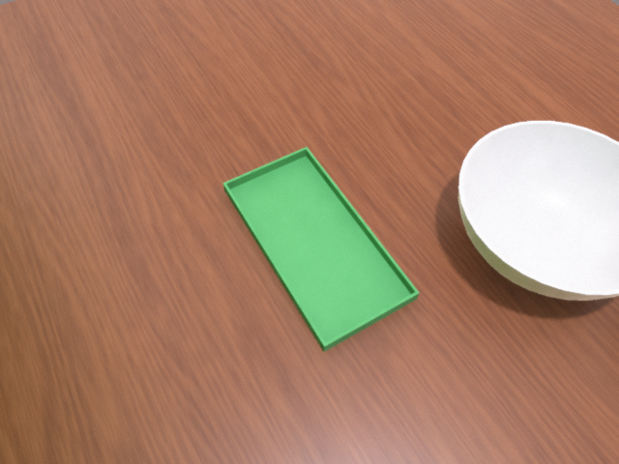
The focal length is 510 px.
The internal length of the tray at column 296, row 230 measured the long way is 180 mm.
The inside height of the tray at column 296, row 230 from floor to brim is 10 mm.
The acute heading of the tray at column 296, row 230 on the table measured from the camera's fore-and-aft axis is 31 deg.
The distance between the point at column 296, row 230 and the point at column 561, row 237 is 239 mm.
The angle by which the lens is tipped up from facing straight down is 33 deg.
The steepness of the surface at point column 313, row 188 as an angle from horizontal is 0 deg.
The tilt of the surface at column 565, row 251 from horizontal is 0 deg.
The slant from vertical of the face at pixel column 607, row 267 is 45 deg.
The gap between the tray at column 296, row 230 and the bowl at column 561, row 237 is 58 mm.
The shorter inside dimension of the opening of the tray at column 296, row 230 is 87 mm.
